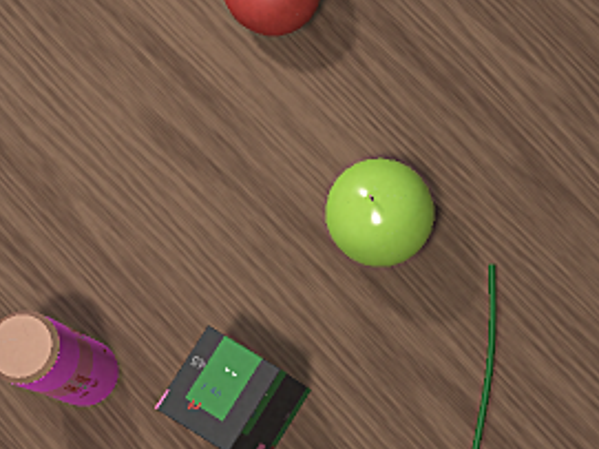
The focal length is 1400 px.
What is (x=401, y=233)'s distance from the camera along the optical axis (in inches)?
41.63

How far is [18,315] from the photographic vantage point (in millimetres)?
1029

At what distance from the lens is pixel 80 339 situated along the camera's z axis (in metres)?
1.073

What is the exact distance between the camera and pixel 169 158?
118.2cm

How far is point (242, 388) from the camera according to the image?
3.301 ft

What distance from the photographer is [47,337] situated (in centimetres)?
102.0
